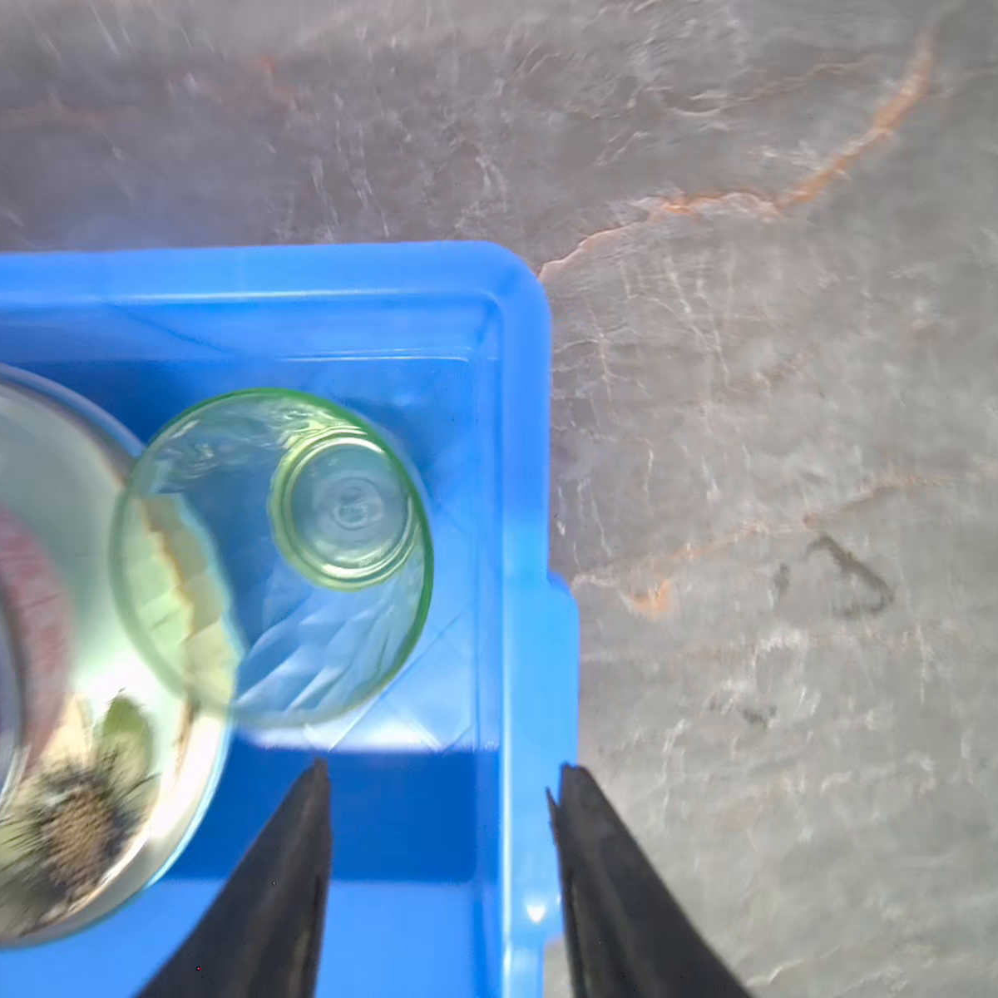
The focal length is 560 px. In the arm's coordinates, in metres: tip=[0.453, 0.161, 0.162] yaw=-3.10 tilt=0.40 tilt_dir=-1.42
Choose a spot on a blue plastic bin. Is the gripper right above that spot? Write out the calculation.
Blue plastic bin: pixel (353, 306)
Going straight down, the gripper lands at: (452, 586)
Gap right in the picture ~ -0.023 m
Gap up in the picture ~ 0.089 m
Picture right, in the arm's axes = (cos(yaw), sin(yaw)) = (cos(-3.10), sin(-3.10)) = (-0.999, -0.042)
Picture up, in the arm's axes = (-sin(yaw), cos(yaw)) = (0.042, -0.999)
Move = gap right * picture right + gap up * picture up = -0.023 * (-0.999, -0.042) + 0.089 * (0.042, -0.999) = (0.027, -0.088) m
Target = tip + move = (0.453, 0.161) + (0.027, -0.088) = (0.480, 0.073) m
Distance to move = sqrt(0.027**2 + (-0.088)**2) = 0.092 m
Lined up (within 0.02 m)? 0.092 >= 0.02, so no
